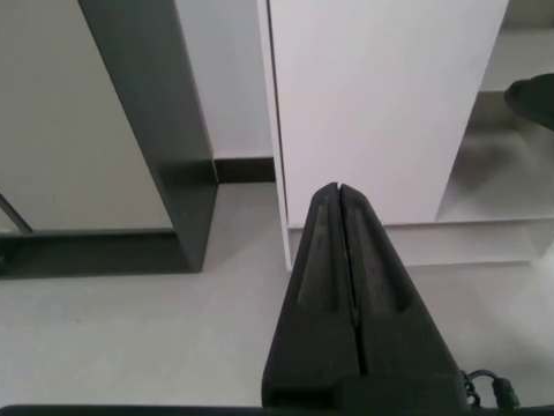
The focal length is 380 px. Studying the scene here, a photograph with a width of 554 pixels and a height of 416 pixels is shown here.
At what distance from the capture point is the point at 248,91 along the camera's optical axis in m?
0.677

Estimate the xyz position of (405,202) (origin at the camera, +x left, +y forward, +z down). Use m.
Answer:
(-0.184, 0.524, -0.008)

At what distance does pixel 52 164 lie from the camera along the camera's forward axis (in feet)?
1.638

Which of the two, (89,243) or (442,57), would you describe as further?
(89,243)

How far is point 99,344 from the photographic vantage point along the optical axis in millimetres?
594

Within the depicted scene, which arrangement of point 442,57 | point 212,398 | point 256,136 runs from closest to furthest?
1. point 442,57
2. point 212,398
3. point 256,136

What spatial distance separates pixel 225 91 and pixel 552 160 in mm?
548

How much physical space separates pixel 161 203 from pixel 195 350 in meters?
0.226

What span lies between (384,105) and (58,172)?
1.380ft

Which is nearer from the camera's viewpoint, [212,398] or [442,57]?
[442,57]

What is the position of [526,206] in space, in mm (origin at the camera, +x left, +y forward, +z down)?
(-375, 531, -3)

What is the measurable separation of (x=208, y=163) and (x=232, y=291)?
10.27 inches

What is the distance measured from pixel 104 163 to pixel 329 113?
290 mm

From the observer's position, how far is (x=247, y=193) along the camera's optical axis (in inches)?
31.43

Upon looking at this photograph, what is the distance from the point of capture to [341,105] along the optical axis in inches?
16.80

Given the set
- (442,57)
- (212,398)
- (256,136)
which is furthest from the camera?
(256,136)

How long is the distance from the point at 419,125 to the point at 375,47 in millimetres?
107

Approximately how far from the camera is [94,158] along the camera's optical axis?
489 millimetres

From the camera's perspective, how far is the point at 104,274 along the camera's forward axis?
665 mm

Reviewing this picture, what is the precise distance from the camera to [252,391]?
0.519 m

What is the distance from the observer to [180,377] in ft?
1.786

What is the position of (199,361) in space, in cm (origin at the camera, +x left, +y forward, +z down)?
(11.4, 56.0, 22.5)
